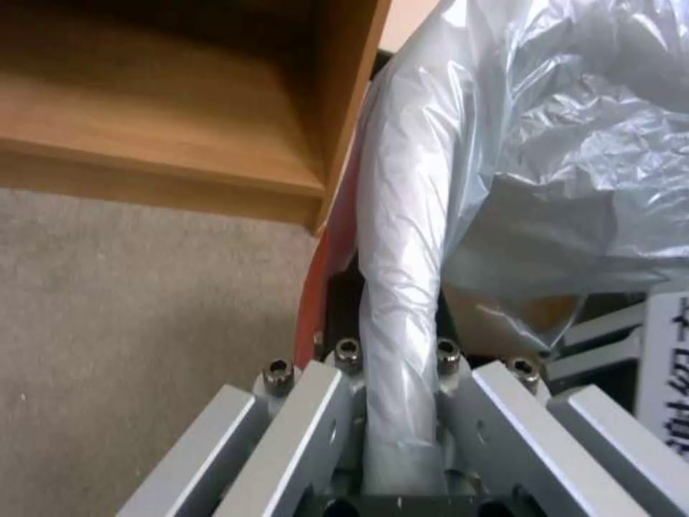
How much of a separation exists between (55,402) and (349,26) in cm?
42.9

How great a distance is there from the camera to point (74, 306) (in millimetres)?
355

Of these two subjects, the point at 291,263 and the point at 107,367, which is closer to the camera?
the point at 107,367

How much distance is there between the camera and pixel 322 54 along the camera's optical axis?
1.661 feet

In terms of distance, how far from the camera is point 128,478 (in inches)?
12.11

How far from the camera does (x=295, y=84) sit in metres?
0.52

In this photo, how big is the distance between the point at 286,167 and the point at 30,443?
31.6 centimetres

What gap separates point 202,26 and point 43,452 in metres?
0.44

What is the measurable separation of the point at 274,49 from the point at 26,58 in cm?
29.8

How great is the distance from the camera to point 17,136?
1.126ft

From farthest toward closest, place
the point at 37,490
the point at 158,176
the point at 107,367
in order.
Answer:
1. the point at 158,176
2. the point at 107,367
3. the point at 37,490

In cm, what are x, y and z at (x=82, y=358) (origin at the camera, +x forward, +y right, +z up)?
(33.7, -25.7, -7.2)

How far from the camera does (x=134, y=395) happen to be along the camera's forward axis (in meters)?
0.34

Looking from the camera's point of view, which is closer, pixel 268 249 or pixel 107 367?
pixel 107 367

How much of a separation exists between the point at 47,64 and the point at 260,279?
0.30m

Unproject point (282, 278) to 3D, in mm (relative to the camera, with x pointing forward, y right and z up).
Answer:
(444, -80, -18)

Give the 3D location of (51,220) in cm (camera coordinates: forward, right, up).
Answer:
(38.6, -32.9, 3.3)

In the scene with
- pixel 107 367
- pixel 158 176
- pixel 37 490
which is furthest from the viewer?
pixel 158 176

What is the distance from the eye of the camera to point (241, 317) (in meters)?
0.41

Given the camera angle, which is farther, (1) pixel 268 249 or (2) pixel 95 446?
(1) pixel 268 249

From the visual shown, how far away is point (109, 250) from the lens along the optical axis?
391mm

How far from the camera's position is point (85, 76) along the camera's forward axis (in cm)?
40.1

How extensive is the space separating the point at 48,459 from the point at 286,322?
23.3 centimetres
